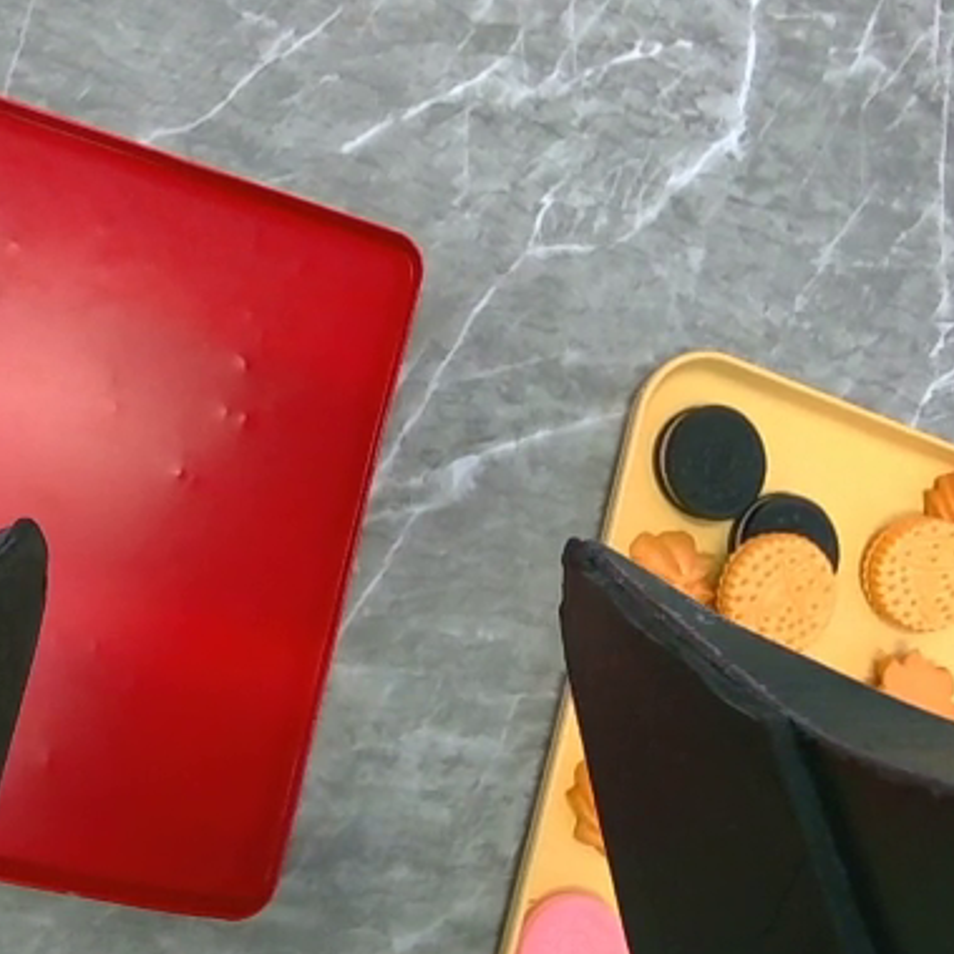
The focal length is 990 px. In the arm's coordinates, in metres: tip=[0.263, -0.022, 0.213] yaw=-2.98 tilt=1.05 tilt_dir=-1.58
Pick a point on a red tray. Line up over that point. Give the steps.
Red tray: pixel (66, 325)
Going straight down, the gripper lands at: (154, 567)
Offset right in the image ≈ -0.034 m
Offset up in the image ≈ 0.083 m
Image right, in the arm's axes = (cos(yaw), sin(yaw)) = (cos(-2.98), sin(-2.98)) = (-0.987, -0.161)
Image up, in the arm's axes = (-sin(yaw), cos(yaw)) = (0.161, -0.987)
Move = offset right * image right + offset up * image up = -0.034 * (-0.987, -0.161) + 0.083 * (0.161, -0.987) = (0.047, -0.076) m
Target = tip + move = (0.263, -0.022) + (0.047, -0.076) = (0.310, -0.098) m
Distance to move = sqrt(0.047^2 + (-0.076)^2) = 0.089 m
Lined up before the move (within 0.02 m)? 0.089 >= 0.02, so no
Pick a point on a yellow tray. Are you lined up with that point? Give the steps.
Yellow tray: pixel (841, 456)
Going straight down, the gripper lands at: (154, 567)
Offset right in the image ≈ 0.285 m
Offset up in the image ≈ 0.052 m
Image right, in the arm's axes = (cos(yaw), sin(yaw)) = (cos(-2.98), sin(-2.98)) = (-0.987, -0.161)
Image up, in the arm's axes = (-sin(yaw), cos(yaw)) = (0.161, -0.987)
Move = offset right * image right + offset up * image up = 0.285 * (-0.987, -0.161) + 0.052 * (0.161, -0.987) = (-0.273, -0.097) m
Target = tip + move = (0.263, -0.022) + (-0.273, -0.097) = (-0.010, -0.119) m
Distance to move = sqrt((-0.273)^2 + (-0.097)^2) = 0.290 m
Lined up (within 0.02 m)? 0.290 >= 0.02, so no
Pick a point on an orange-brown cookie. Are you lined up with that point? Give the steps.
Orange-brown cookie: pixel (776, 590)
Going straight down, the gripper lands at: (154, 567)
Offset right in the image ≈ 0.232 m
Offset up in the image ≈ -0.004 m
Image right, in the arm's axes = (cos(yaw), sin(yaw)) = (cos(-2.98), sin(-2.98)) = (-0.987, -0.161)
Image up, in the arm's axes = (-sin(yaw), cos(yaw)) = (0.161, -0.987)
Move = offset right * image right + offset up * image up = 0.232 * (-0.987, -0.161) + (-0.004) * (0.161, -0.987) = (-0.230, -0.033) m
Target = tip + move = (0.263, -0.022) + (-0.230, -0.033) = (0.033, -0.055) m
Distance to move = sqrt((-0.230)^2 + (-0.033)^2) = 0.232 m
Lined up (within 0.02 m)? 0.232 >= 0.02, so no
